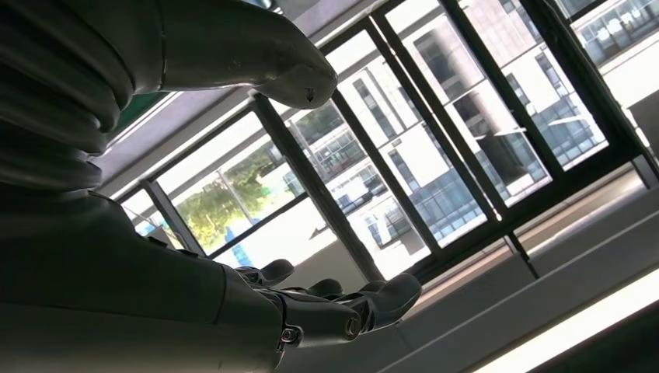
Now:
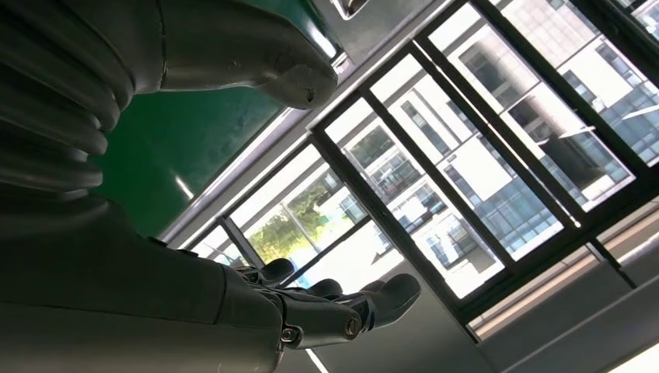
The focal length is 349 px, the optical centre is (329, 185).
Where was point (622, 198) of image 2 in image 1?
[539, 197]
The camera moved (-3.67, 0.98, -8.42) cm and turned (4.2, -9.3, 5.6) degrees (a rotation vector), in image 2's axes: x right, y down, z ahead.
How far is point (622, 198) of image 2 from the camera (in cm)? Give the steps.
Same point in image 1: (539, 197)
Lens distortion: small
Corrected for the turn = (539, 197) rotated by (-4.2, 9.3, -5.6) degrees = (628, 200)
Parallax in x = 628 − 622 = 6 px, too small to triangulate
Depth by eye ≈ 265.2 cm
